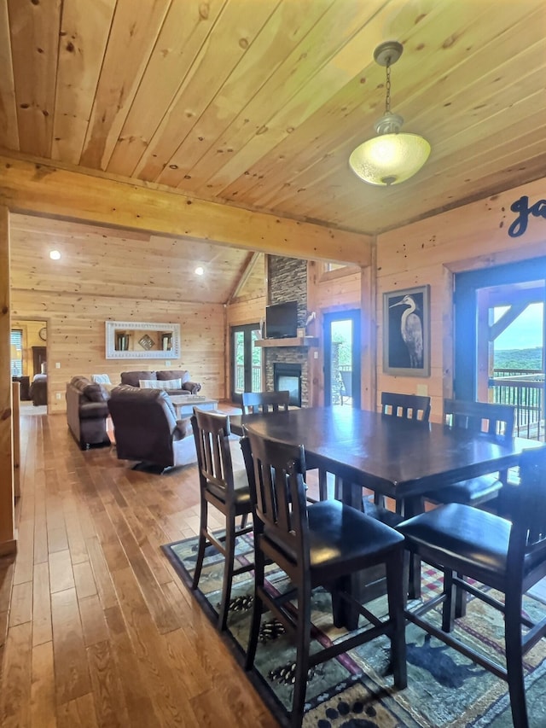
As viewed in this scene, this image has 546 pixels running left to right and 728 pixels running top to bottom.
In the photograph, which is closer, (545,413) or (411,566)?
(411,566)

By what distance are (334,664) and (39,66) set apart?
2918 millimetres

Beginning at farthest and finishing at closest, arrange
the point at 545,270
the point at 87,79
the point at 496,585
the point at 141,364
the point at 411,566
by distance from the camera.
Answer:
the point at 141,364
the point at 545,270
the point at 411,566
the point at 87,79
the point at 496,585

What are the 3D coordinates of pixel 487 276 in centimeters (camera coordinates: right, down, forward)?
(172, -70, 305)

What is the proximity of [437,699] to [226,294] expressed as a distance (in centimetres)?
947

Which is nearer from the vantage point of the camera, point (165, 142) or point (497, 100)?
point (497, 100)

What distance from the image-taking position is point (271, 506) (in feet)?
5.11

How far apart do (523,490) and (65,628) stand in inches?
85.3

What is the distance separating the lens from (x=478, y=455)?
170 cm

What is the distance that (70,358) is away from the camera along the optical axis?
8750mm

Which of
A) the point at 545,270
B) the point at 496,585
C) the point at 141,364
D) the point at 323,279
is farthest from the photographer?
the point at 141,364

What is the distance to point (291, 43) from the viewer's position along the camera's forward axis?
1.52 meters

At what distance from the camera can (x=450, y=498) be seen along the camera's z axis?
85.7 inches

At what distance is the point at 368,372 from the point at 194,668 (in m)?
3.00

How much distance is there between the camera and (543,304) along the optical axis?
2.78 metres

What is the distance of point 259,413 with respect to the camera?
115 inches

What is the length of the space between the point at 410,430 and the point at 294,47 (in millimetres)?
1982

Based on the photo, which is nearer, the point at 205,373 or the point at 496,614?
the point at 496,614

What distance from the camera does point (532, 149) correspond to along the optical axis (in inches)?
94.1

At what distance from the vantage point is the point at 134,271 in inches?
339

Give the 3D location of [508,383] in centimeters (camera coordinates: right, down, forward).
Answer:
(196, 16, 317)

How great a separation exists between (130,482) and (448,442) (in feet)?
10.8

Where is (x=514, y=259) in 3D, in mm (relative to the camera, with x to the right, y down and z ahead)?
(1790, -770, 2820)
